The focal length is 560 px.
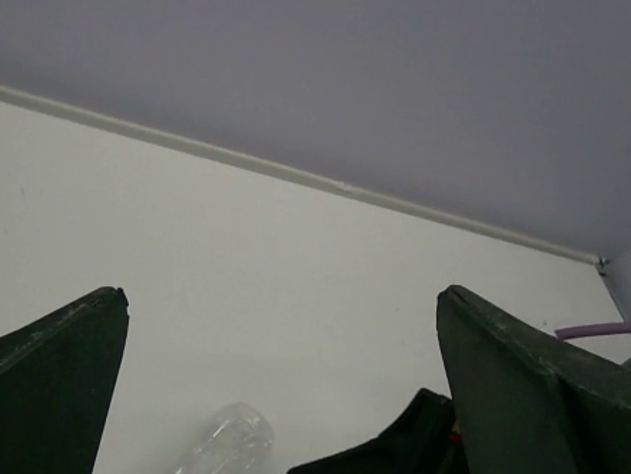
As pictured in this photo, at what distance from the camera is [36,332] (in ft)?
0.349

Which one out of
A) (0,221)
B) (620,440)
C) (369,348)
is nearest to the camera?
(620,440)

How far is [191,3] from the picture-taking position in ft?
2.105

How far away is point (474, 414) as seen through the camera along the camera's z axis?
0.121m

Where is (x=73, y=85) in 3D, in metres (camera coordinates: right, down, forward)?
(-0.310, -0.194, 0.707)

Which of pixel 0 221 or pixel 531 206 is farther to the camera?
pixel 531 206

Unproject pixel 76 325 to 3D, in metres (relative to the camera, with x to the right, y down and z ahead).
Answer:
(-0.051, 0.019, 0.117)

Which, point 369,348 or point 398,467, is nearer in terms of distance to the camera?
point 398,467

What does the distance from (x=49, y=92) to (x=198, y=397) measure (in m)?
0.450

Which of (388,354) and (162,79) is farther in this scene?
(162,79)

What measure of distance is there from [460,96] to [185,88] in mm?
368

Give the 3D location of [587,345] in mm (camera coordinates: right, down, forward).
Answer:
(403, 161, 833)

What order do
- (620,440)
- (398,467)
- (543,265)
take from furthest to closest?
(543,265)
(398,467)
(620,440)

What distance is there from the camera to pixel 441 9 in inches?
26.37

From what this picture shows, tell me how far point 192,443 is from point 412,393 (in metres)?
0.279

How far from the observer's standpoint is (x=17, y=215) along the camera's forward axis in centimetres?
57.2

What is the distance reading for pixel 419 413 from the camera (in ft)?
1.040

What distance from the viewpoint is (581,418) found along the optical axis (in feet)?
0.247

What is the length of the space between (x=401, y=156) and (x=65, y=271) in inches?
19.51

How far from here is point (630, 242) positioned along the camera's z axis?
3.362 feet

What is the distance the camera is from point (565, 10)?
0.682 metres

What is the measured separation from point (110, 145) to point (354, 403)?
42.9cm

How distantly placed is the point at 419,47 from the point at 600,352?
0.522 metres
